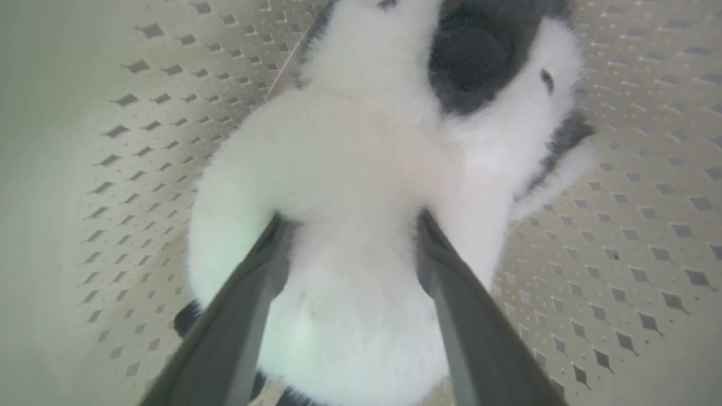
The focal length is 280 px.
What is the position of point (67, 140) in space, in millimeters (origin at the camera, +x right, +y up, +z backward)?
(-97, 19, -89)

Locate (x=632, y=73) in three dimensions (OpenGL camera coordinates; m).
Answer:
(0.116, 0.052, -0.109)

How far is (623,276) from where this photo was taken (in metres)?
0.124

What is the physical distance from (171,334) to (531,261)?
0.236 meters

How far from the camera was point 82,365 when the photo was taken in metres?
0.133

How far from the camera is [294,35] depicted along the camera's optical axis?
0.161 meters

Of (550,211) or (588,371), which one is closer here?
(588,371)

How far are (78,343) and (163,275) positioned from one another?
0.054 meters

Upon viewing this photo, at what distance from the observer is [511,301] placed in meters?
0.175

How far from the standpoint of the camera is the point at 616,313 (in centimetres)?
12.0

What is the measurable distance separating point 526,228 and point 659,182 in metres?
0.079

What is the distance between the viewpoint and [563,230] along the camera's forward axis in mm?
164

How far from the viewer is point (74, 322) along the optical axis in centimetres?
13.1

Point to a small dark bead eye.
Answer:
[546, 79]

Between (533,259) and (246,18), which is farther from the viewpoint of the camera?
(533,259)

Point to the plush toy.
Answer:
(339,157)

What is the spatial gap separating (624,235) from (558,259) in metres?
0.036

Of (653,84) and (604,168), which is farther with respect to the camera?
(604,168)

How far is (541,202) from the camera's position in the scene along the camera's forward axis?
0.600 feet
